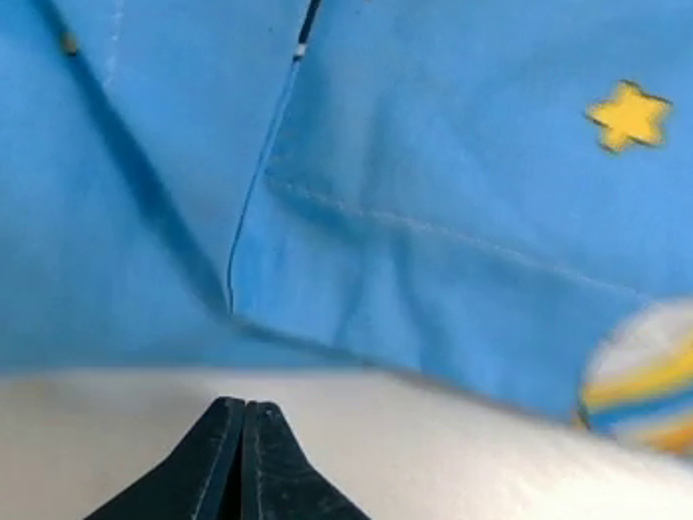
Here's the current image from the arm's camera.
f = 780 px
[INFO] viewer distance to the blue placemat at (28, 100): 15.2 cm.
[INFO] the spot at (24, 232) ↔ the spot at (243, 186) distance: 4.5 cm.
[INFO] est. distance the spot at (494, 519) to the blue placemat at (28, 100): 12.7 cm.
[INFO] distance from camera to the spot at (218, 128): 15.4 cm.
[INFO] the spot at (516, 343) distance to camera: 16.2 cm.
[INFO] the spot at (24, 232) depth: 15.2 cm.
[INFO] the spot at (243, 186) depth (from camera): 15.5 cm.
